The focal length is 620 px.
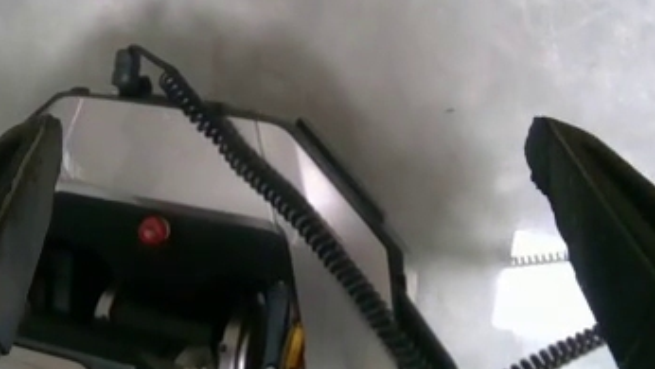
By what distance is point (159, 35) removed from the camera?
2.569 feet

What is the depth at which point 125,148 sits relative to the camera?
21.44 inches

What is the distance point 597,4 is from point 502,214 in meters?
0.251

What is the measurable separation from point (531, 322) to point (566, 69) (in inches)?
11.47

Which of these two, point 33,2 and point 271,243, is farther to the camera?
point 33,2

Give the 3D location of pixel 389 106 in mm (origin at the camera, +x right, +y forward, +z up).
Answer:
(70, 745, 93)

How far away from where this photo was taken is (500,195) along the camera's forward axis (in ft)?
2.425

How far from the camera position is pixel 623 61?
0.696 meters

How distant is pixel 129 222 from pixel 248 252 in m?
0.110

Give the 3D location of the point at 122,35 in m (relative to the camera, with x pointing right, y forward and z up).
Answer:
(-0.275, 0.791, 0.200)

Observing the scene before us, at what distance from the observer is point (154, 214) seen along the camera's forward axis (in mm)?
531

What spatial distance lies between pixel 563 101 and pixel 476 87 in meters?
0.093

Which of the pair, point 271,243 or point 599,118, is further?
point 599,118

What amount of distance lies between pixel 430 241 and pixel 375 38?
249mm

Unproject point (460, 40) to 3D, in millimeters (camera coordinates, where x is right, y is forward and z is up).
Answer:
(150, 721, 166)

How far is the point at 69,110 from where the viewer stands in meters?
0.555

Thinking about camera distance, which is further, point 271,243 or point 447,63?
point 447,63

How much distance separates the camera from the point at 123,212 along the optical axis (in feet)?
1.750

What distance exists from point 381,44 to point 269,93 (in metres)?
0.149

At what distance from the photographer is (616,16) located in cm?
69.1

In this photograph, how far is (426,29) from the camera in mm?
726
